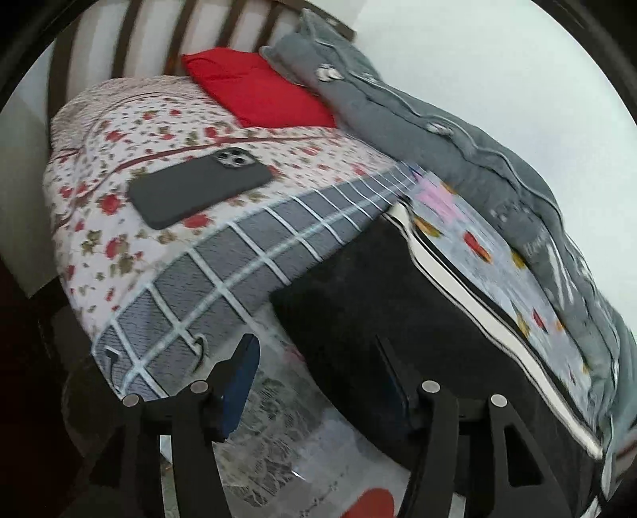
Need the farther of the checked grey cloth at (x=239, y=255) and the dark phone at (x=199, y=187) from the camera.

the dark phone

Along the viewing direction, how far away is the pants at (x=398, y=299) in millimeters? Say it as you would aloud.

one hundred ninety-one millimetres

Please report the distance between the lens and the spot at (x=410, y=116). Use millimeters. Say it as you would aloud.

four hundred fifty-six millimetres

What is the distance between the camera and the red cloth at (x=259, y=88) in millimeters? Say it as you would aloud.

three hundred sixty-eight millimetres

When you look at this photo, can you tell me which of the two, the spot at (x=457, y=269) or the floral sheet at (x=120, y=223), is positioned farther away from the camera that took it?

the spot at (x=457, y=269)

